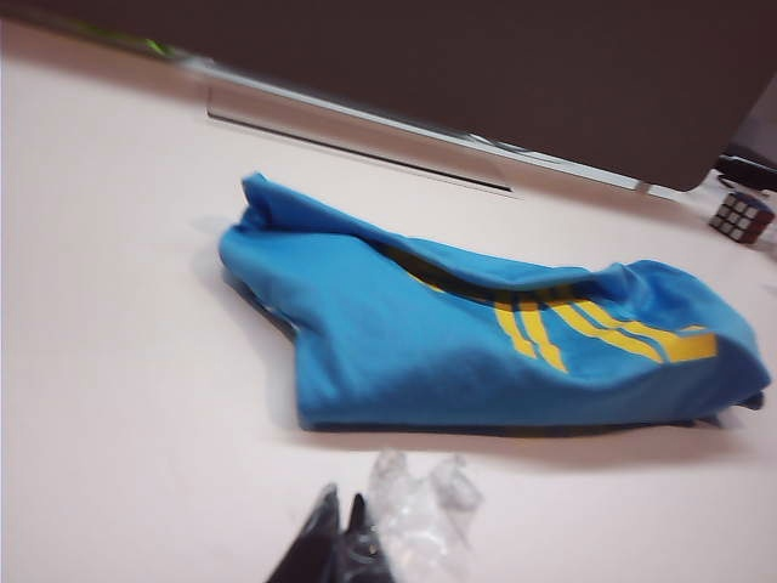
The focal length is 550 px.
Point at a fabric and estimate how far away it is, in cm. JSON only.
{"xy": [419, 333], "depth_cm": 31.0}
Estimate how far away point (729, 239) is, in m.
0.872
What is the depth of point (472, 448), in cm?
31.4
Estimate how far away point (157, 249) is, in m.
0.365
